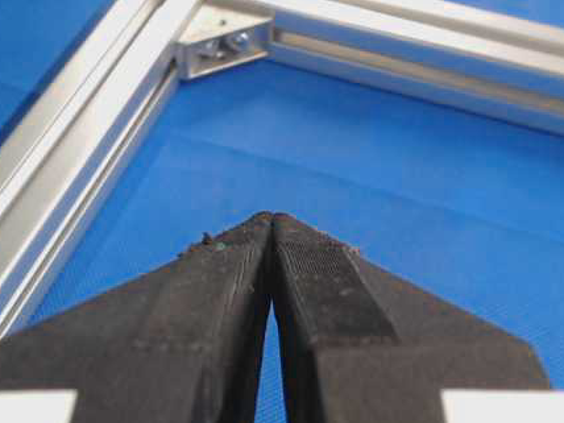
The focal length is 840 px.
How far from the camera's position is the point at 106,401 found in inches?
2.73

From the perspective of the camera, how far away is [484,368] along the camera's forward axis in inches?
2.88

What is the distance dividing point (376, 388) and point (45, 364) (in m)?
0.029

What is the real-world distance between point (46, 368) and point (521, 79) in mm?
276

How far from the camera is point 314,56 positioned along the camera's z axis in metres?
0.334

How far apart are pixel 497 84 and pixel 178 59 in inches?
4.86

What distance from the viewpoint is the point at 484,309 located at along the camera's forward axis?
10.69 inches

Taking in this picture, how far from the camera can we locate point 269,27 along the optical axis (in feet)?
1.084

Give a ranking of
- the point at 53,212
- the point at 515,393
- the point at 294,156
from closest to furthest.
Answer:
the point at 515,393 → the point at 53,212 → the point at 294,156

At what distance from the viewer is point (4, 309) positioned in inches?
9.35

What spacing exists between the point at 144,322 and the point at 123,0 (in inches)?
10.30

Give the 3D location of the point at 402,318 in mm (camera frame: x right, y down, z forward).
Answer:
(13, 11, 89)

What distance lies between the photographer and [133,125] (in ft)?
0.988

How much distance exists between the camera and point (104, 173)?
0.934 feet

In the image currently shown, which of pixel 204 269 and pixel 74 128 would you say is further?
pixel 74 128

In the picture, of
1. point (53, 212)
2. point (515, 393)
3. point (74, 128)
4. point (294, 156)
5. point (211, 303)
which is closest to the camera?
point (515, 393)

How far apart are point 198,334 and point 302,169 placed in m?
0.225

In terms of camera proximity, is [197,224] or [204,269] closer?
[204,269]

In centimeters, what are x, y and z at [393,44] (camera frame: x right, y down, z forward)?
(4.3, -6.4, 32.2)

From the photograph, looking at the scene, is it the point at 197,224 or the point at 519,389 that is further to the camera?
the point at 197,224

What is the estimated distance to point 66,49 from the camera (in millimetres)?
341

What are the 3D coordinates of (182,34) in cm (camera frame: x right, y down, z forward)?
(-3.8, -6.8, 32.0)

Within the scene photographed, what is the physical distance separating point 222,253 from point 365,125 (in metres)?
0.210
